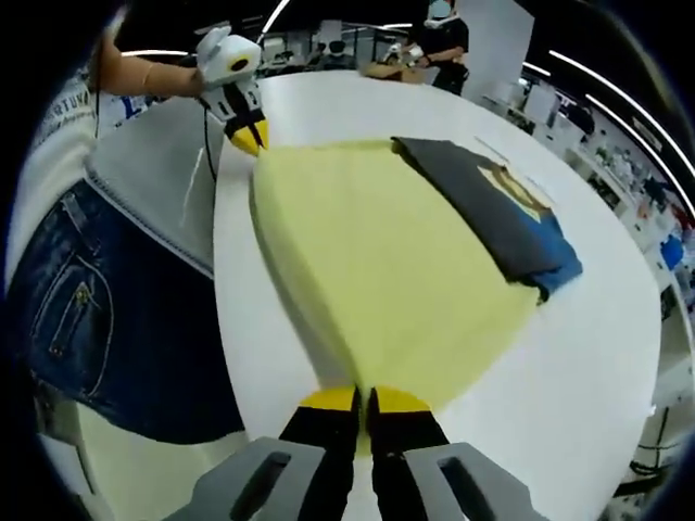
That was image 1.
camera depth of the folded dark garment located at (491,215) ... 241 mm
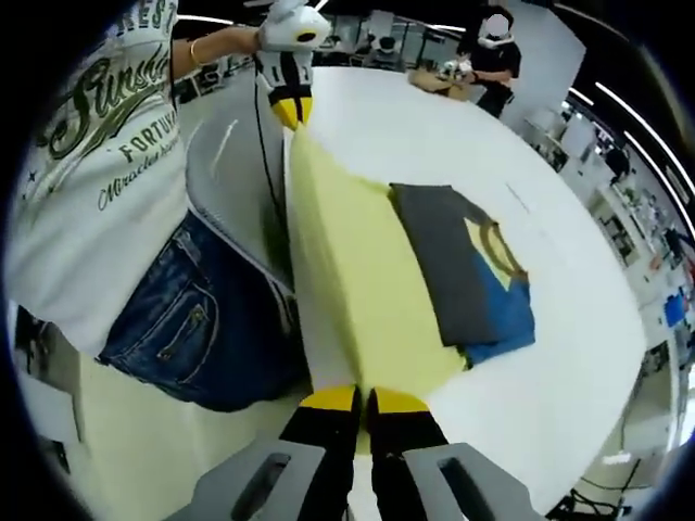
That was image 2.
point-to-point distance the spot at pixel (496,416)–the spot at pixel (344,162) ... 512 mm
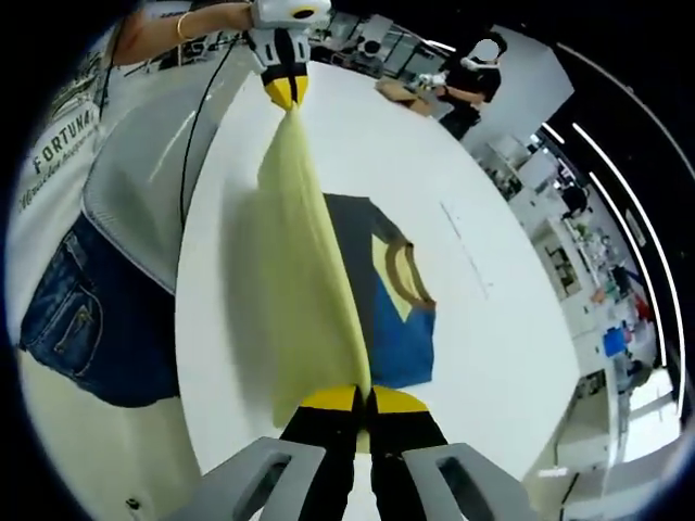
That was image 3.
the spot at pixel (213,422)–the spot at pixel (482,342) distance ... 447 mm
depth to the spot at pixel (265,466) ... 46 mm
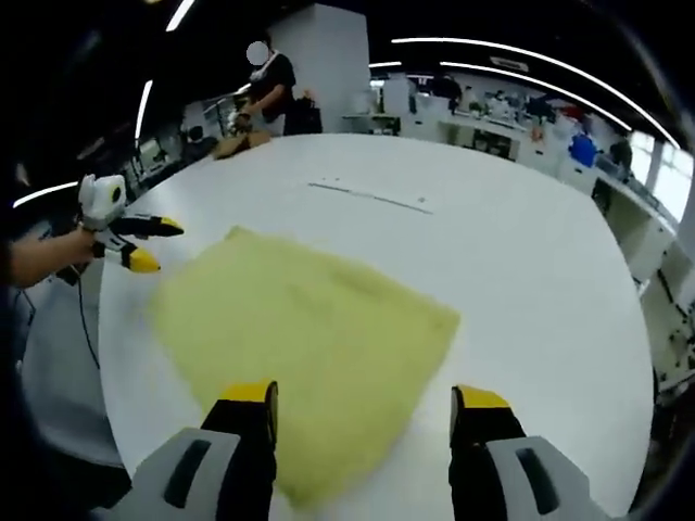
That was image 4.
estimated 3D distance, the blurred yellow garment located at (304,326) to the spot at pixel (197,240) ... 323 mm
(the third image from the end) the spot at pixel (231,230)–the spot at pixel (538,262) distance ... 525 mm
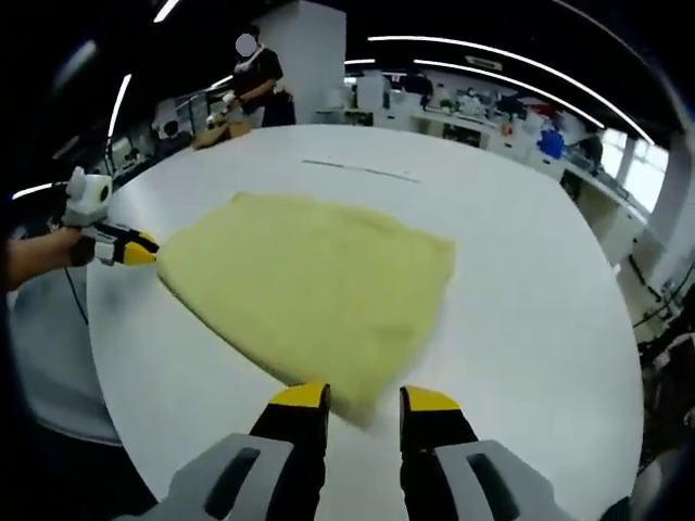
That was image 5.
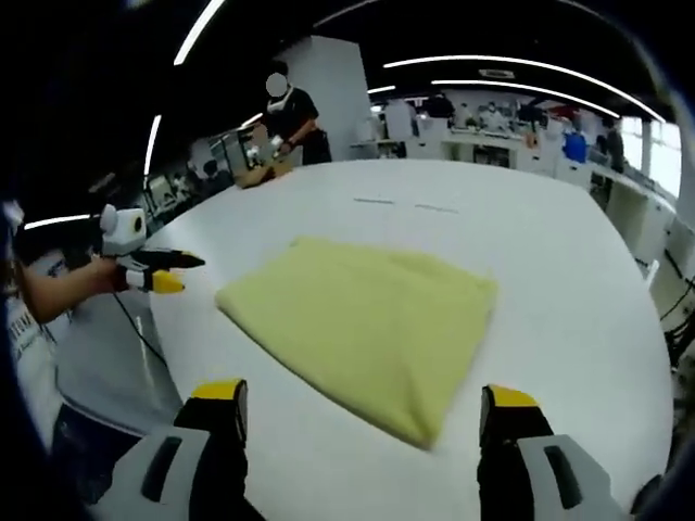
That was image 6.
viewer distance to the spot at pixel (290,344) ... 244 mm
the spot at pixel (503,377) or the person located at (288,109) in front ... The spot at pixel (503,377)
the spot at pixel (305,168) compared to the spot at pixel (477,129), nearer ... The spot at pixel (305,168)
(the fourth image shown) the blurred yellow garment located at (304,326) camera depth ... 208 mm
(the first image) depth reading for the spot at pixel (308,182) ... 243 mm
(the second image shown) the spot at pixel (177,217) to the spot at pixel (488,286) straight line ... 382 mm
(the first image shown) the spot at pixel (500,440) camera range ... 117 mm
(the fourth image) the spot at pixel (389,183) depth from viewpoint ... 446 mm
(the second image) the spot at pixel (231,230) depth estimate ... 200 mm
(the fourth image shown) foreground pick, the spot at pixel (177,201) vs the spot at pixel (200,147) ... The spot at pixel (177,201)
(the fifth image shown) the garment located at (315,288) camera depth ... 205 mm
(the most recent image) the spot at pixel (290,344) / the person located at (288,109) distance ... 1726 mm
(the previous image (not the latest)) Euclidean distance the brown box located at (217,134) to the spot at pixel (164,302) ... 1265 mm
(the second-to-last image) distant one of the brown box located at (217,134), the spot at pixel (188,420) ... The brown box located at (217,134)
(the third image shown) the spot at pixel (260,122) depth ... 436 mm
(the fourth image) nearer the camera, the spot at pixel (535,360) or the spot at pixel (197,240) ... The spot at pixel (535,360)
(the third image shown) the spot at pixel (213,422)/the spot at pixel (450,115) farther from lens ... The spot at pixel (450,115)
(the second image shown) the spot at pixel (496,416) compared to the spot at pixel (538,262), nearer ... The spot at pixel (496,416)
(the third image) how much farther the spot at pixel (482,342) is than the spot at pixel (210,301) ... 157 mm
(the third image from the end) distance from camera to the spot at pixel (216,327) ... 212 mm
